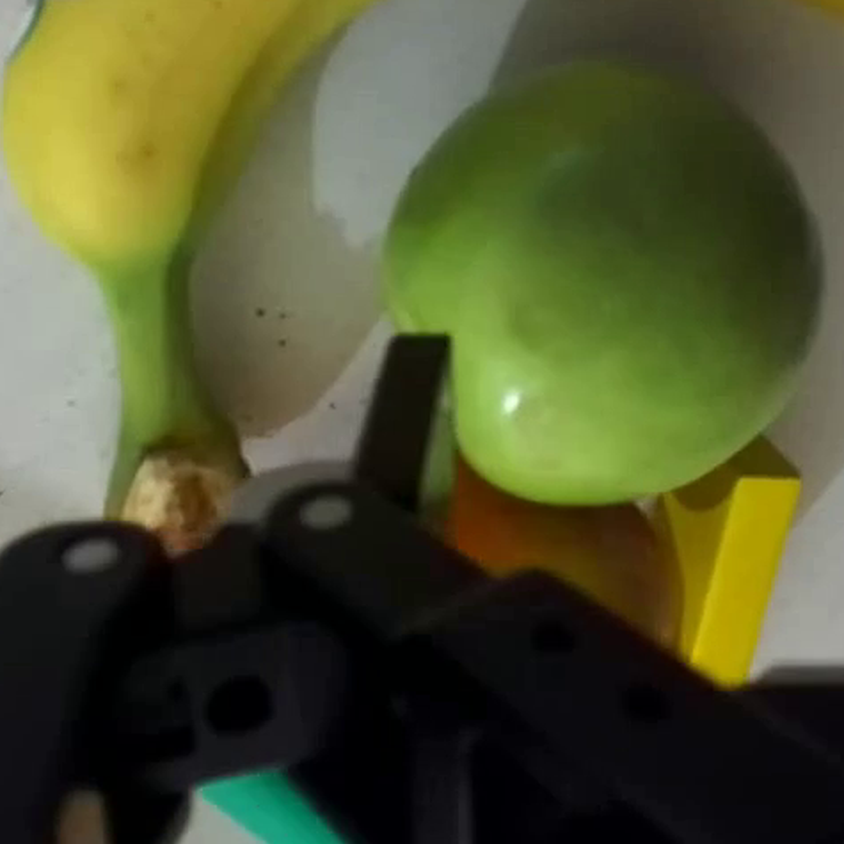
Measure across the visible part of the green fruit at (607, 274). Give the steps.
Actual size ≈ 6.9 cm
Opposite edges: (504, 91), (715, 467)
Size in the image = √((715 − 504)² + (467 − 91)²) = 431 px
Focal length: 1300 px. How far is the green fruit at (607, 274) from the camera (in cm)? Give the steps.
Distance from the camera = focal length × actual size / size in the image = 1300 × 6.9 / 431 = 20.8 cm
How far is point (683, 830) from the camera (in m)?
0.072
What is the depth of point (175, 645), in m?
0.109
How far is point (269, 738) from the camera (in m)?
0.116
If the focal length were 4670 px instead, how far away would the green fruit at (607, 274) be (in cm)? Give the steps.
Distance from the camera = focal length × actual size / size in the image = 4670 × 6.9 / 431 = 74.8 cm
